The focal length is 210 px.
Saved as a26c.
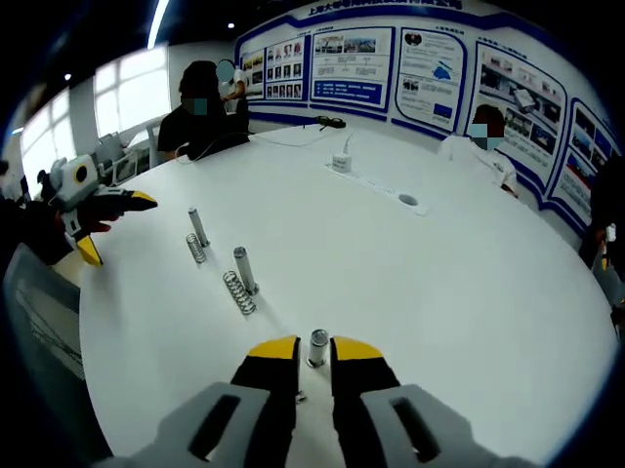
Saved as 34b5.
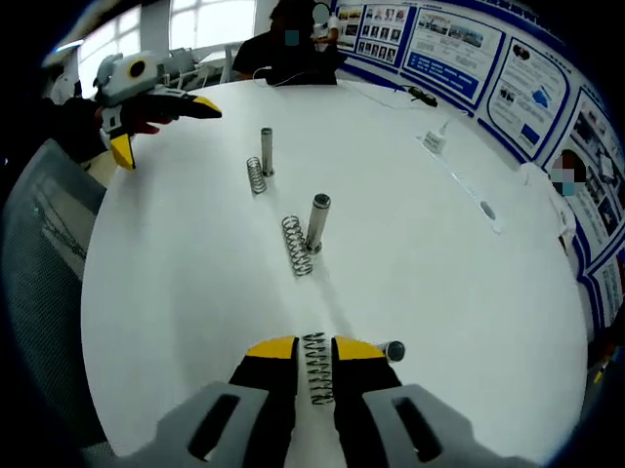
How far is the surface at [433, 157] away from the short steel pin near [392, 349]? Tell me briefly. Somewhere around 0.370 m.
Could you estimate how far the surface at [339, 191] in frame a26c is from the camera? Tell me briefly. It's roughly 0.376 m from the lens.
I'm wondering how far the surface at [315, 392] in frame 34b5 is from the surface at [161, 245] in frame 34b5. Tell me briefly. About 0.181 m.
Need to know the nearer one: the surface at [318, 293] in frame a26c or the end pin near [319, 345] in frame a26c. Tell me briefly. Going with the end pin near [319, 345] in frame a26c.
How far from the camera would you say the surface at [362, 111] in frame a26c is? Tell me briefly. 1.985 m from the camera.
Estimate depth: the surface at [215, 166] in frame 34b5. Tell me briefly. The surface at [215, 166] in frame 34b5 sits about 0.222 m away.
